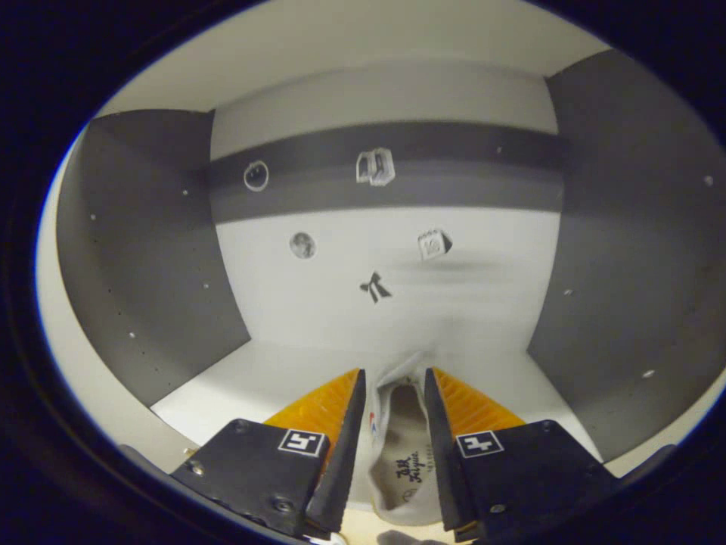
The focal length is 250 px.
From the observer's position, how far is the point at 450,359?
33.0 cm

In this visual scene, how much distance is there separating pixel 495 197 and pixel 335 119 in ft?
0.728

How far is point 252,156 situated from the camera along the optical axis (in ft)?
0.916

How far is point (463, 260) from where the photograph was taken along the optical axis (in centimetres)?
27.9

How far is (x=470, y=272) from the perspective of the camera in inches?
11.12

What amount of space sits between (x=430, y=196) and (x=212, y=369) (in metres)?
0.426

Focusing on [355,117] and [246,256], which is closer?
[355,117]

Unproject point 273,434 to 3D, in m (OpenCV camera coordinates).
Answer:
(-0.036, 0.066, 0.066)

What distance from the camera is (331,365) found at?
1.127ft

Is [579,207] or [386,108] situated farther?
[386,108]

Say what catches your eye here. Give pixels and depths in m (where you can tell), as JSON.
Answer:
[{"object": "cabinet shelf", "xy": [264, 378], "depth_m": 0.302}, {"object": "back panel", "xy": [392, 265], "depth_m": 0.302}, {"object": "shoe", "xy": [400, 446]}]

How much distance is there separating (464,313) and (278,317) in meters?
0.291

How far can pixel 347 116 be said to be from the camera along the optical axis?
23.7 centimetres

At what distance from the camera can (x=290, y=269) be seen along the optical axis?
33.7 cm

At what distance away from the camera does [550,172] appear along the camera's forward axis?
0.668ft

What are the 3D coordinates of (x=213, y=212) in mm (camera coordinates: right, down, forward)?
(-243, -109, 326)

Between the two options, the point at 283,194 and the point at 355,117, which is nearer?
the point at 355,117

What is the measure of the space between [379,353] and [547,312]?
26.5cm
